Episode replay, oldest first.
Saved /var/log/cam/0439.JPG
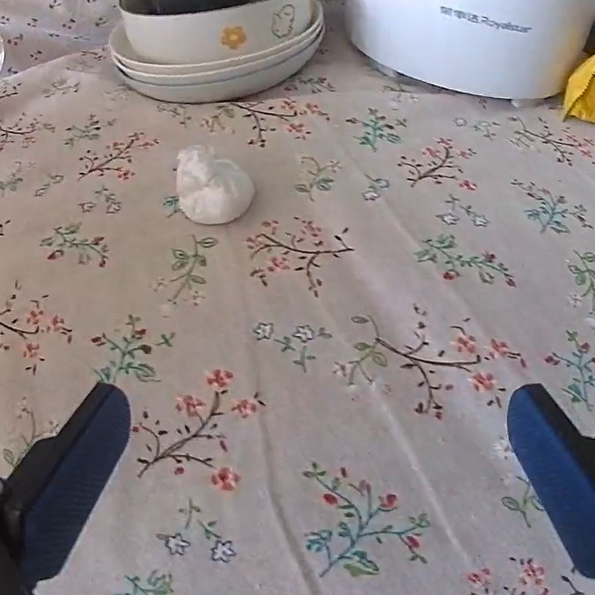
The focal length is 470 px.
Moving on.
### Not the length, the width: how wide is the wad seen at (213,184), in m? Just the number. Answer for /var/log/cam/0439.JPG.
0.044

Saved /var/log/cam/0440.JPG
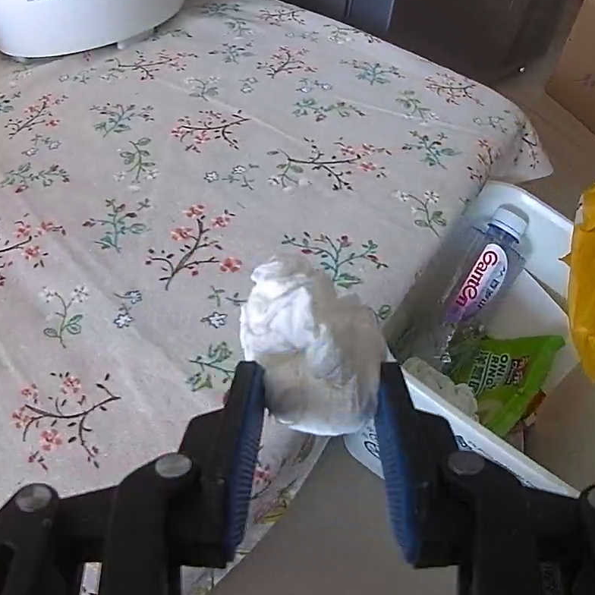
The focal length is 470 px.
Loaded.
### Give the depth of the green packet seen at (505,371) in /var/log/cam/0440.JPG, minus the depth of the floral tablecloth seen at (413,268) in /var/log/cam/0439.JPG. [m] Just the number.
0.156

